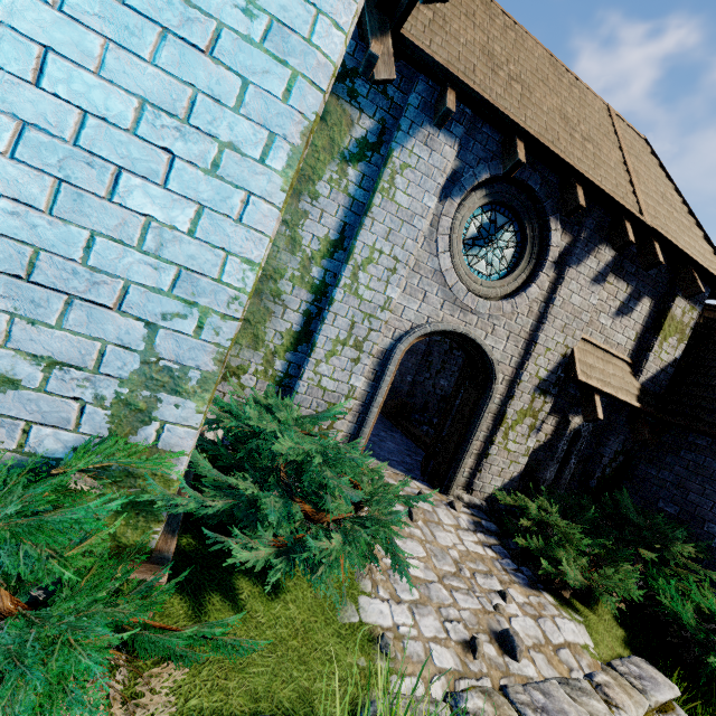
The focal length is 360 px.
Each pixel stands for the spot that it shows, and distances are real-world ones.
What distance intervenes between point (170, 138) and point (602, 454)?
9106mm

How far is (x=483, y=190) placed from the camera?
19.4 feet

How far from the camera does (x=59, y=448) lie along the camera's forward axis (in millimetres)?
2115

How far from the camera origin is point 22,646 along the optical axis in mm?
1282

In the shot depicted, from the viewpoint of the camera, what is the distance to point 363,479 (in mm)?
3859

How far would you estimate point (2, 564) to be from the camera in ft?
5.04

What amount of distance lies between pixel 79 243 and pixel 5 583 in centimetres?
165

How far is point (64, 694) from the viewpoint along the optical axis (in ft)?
4.42

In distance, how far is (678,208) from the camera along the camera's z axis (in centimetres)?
780

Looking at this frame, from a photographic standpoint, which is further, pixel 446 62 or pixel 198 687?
pixel 446 62

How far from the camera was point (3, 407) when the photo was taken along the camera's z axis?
2.00 m

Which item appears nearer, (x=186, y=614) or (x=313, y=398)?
(x=186, y=614)

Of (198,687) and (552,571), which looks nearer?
(198,687)

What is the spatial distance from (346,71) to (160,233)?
4472 millimetres

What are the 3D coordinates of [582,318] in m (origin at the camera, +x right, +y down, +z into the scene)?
(4.26, -0.75, 6.79)

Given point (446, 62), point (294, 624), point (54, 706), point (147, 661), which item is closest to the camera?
point (54, 706)

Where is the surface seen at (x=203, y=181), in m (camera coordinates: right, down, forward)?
(-0.91, -1.03, 2.09)

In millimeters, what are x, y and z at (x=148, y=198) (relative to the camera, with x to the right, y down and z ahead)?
(-1188, -903, 2027)

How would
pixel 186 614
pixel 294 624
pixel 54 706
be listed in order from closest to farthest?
1. pixel 54 706
2. pixel 186 614
3. pixel 294 624

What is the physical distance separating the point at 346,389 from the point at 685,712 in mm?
5945

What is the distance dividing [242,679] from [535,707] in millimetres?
2710

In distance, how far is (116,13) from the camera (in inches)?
72.6

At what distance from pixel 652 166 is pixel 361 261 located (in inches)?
307
